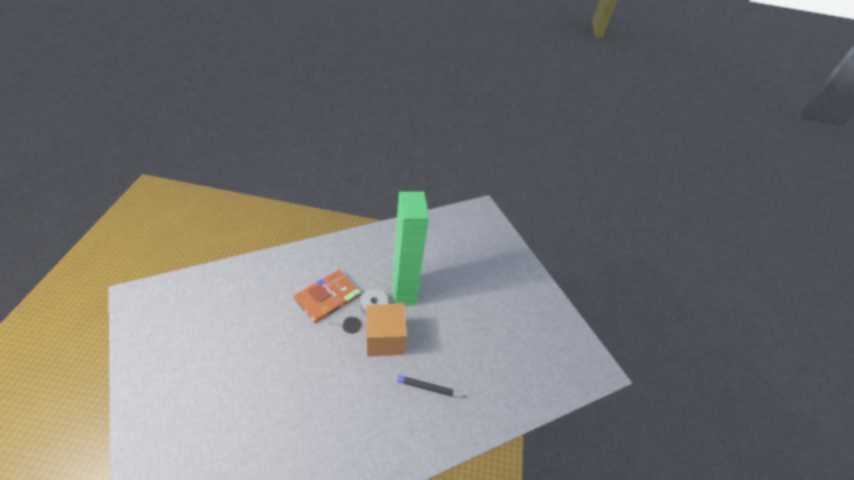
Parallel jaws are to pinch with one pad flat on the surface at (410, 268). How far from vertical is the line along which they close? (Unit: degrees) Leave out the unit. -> 90
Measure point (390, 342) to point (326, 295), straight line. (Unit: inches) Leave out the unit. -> 6
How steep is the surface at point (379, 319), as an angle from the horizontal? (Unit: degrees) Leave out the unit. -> 0
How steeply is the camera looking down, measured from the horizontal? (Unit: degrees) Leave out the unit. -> 47
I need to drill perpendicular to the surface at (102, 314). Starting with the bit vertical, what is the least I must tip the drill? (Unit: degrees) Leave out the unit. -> 2
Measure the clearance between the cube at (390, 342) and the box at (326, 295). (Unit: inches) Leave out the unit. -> 2
